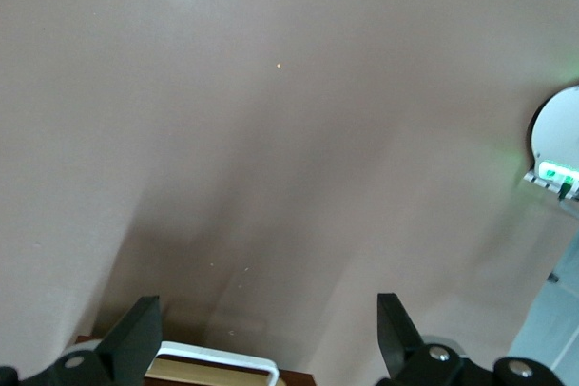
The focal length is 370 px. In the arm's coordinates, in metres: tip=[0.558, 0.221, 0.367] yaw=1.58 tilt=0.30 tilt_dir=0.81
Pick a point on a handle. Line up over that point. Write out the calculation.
Handle: pixel (173, 349)
Going straight down, the gripper lands at: (224, 126)
Gap right in the image ≈ -0.082 m
Gap up in the image ≈ -0.223 m
Image right, in the arm's axes = (cos(yaw), sin(yaw)) = (cos(1.58), sin(1.58)) = (-0.009, 1.000)
Image up, in the arm's axes = (-sin(yaw), cos(yaw)) = (-1.000, -0.009)
Move = gap right * image right + gap up * image up = -0.082 * (-0.009, 1.000) + (-0.223) * (-1.000, -0.009) = (0.224, -0.080) m
New position = tip + move = (0.558, 0.221) + (0.224, -0.080) = (0.782, 0.141) m
Length of the move = sqrt(0.224^2 + (-0.080)^2) = 0.238 m
Already lined up (within 0.02 m)? 0.238 >= 0.02, so no
